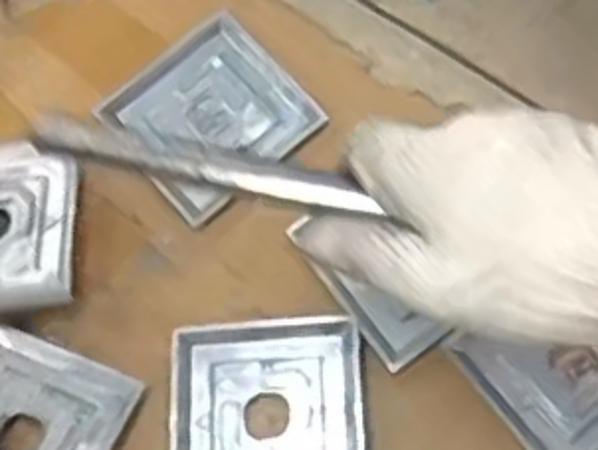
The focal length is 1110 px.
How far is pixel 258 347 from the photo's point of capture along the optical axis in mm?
535

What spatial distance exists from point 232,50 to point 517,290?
260 mm

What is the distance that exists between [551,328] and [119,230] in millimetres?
256

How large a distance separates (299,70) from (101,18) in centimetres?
11.6

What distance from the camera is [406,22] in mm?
590

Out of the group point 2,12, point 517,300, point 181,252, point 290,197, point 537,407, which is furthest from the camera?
point 2,12

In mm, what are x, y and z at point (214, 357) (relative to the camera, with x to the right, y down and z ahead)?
(-40, 63, 536)

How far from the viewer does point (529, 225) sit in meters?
0.389

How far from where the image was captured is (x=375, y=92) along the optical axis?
22.60 inches

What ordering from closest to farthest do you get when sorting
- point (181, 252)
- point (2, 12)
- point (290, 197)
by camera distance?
point (290, 197)
point (181, 252)
point (2, 12)

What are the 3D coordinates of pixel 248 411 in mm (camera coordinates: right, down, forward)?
(-24, 89, 534)

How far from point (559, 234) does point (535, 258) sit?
12 mm

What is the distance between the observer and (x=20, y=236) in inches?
21.91

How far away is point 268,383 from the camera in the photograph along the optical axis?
1.728ft

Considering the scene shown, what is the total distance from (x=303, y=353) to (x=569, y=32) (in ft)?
0.725

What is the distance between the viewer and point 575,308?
0.384m

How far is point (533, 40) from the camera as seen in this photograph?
1.899 ft

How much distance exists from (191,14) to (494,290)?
0.955 ft

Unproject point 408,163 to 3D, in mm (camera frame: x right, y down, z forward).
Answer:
(41, -23, 413)

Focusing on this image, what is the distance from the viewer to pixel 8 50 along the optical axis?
613mm

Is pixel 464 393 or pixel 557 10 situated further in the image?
pixel 557 10

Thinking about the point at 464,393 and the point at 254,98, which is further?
the point at 254,98

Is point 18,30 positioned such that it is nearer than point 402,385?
No
